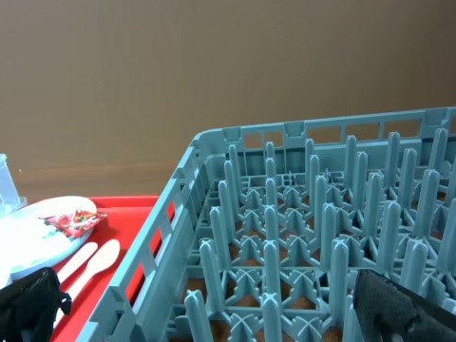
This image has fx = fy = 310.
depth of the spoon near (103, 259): 38 cm
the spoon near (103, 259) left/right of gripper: left
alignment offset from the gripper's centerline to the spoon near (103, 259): left by 13 cm, down by 19 cm
